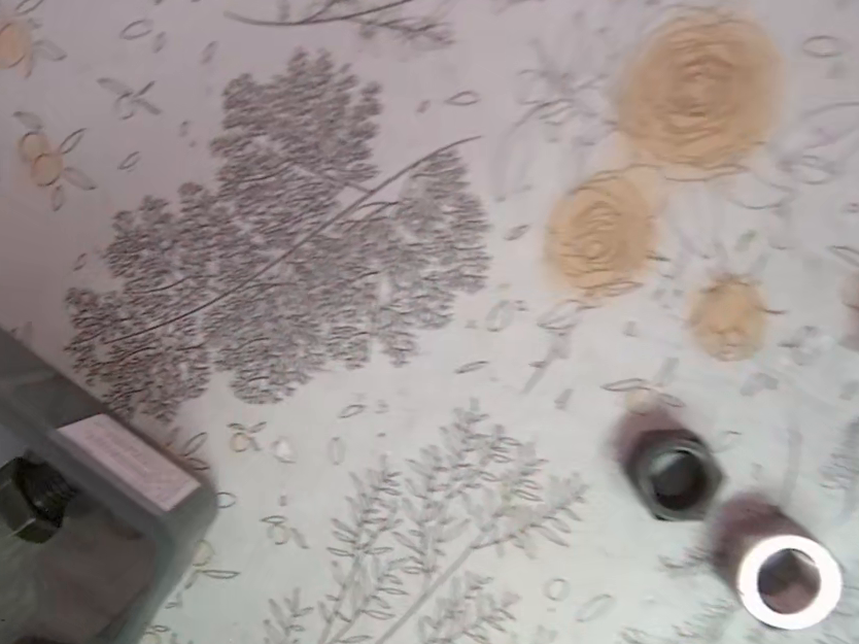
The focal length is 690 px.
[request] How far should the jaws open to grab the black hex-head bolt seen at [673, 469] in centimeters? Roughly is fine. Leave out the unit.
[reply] 2
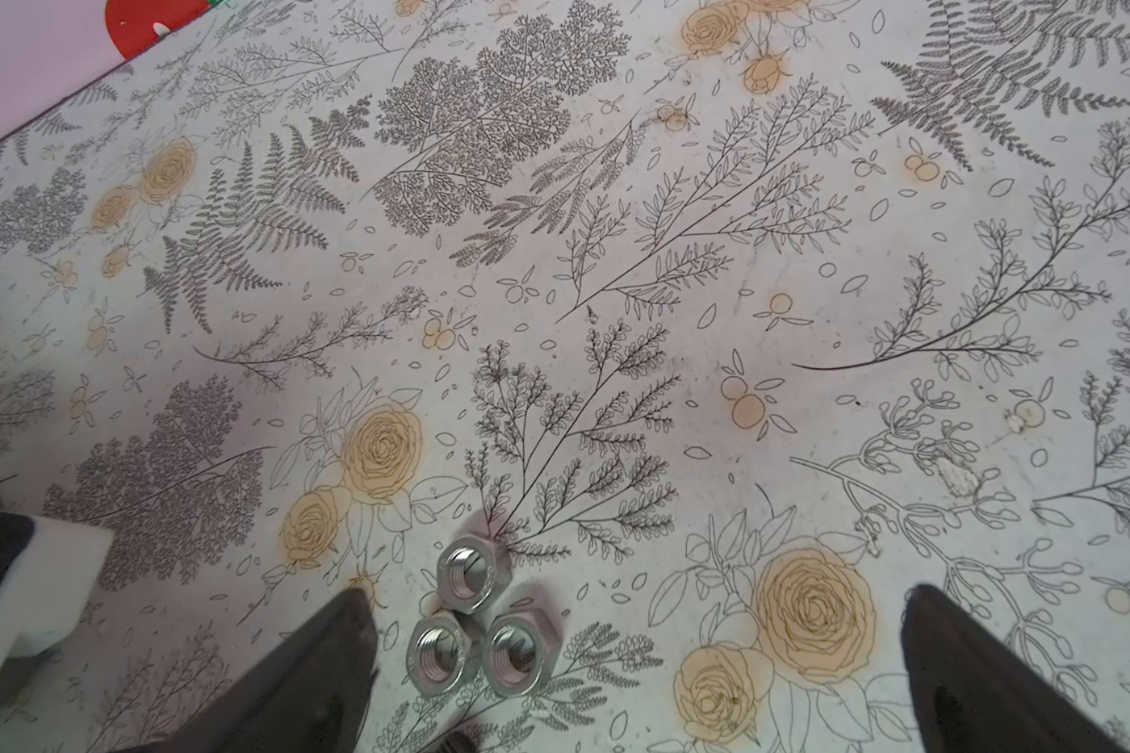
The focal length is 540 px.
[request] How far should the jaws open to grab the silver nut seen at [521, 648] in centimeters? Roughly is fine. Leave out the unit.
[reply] 3
